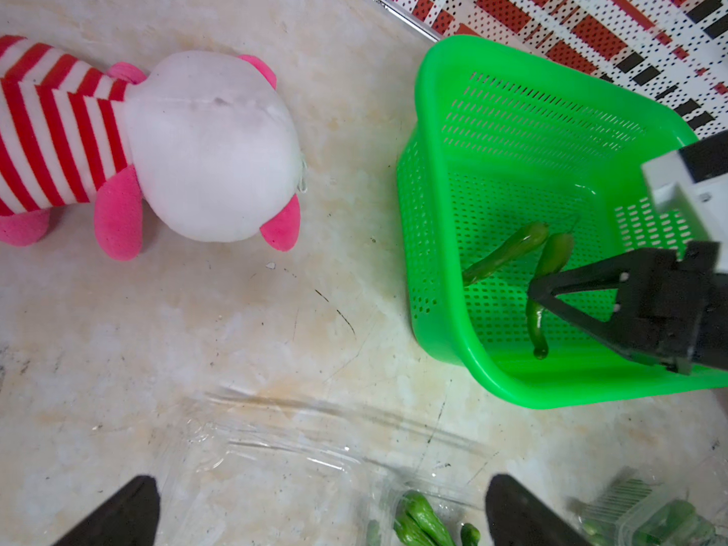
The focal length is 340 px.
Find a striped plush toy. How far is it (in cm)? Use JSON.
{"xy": [56, 133], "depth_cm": 17.4}
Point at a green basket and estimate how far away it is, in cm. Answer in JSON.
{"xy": [532, 142], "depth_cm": 36.1}
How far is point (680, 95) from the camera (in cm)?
44.9
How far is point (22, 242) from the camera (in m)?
0.207
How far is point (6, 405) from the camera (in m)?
0.200
